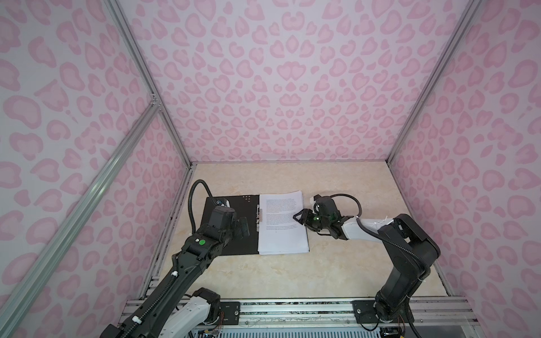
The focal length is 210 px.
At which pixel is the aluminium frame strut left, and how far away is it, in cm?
(79, 213), 56.3 cm
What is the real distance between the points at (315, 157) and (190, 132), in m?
0.711
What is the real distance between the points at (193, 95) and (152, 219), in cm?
59.0
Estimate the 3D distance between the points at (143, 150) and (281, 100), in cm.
64.4
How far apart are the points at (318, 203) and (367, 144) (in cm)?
61.0
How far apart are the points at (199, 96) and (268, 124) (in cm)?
34.2
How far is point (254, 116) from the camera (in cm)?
104.8
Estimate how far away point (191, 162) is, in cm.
126.5
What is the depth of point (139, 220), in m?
0.866
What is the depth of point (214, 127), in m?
1.091
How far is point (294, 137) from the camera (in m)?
1.145
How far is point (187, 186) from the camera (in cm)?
115.4
